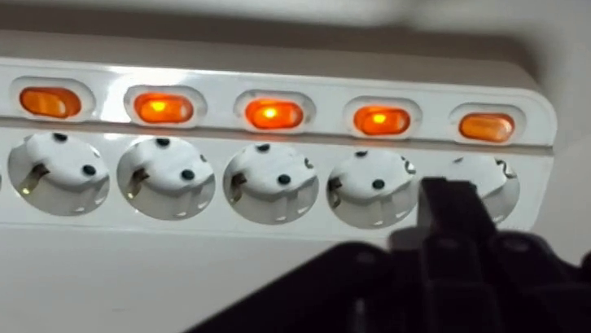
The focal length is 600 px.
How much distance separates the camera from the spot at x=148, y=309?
0.332 m
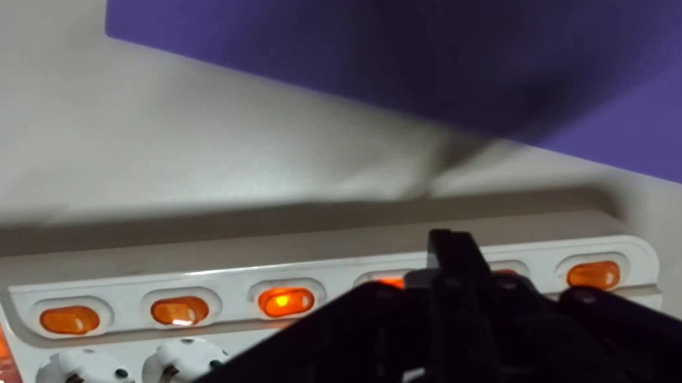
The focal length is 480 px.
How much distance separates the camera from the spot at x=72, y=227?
0.217 m
